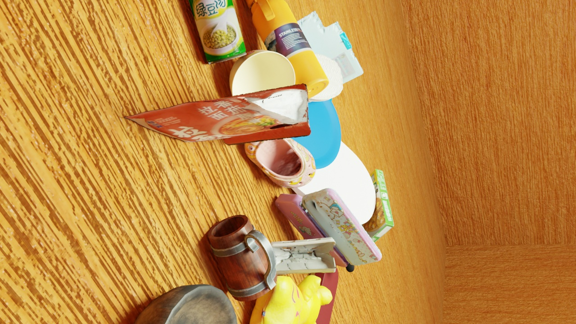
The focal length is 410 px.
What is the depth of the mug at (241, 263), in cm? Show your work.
Edges: (227, 217), (261, 296)
True span ≈ 13.0 cm
Apparent span = √((261 − 227)² + (296 − 217)²) = 86 px
Distance from the camera = focal length × true span ÷ apparent span = 410 × 13.0 ÷ 86 = 62.0 cm
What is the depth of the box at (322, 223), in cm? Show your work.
Edges: (282, 194), (350, 271)
True span ≈ 20.8 cm
Apparent span = √((350 − 282)² + (271 − 194)²) = 103 px
Distance from the camera = focal length × true span ÷ apparent span = 410 × 20.8 ÷ 103 = 82.8 cm
